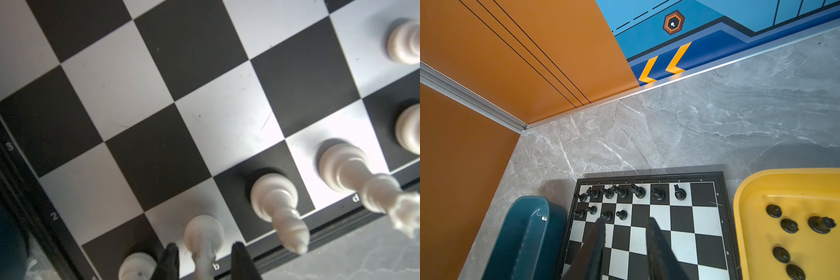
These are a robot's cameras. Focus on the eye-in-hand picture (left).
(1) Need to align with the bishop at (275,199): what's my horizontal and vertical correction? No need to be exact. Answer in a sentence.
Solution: Adjust 3cm to the right and 2cm up.
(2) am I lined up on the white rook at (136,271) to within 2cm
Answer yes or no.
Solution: No
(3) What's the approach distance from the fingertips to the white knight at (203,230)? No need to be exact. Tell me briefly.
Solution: Something like 1cm.
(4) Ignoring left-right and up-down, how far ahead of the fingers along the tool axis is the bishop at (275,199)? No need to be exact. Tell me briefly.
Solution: 1cm forward.
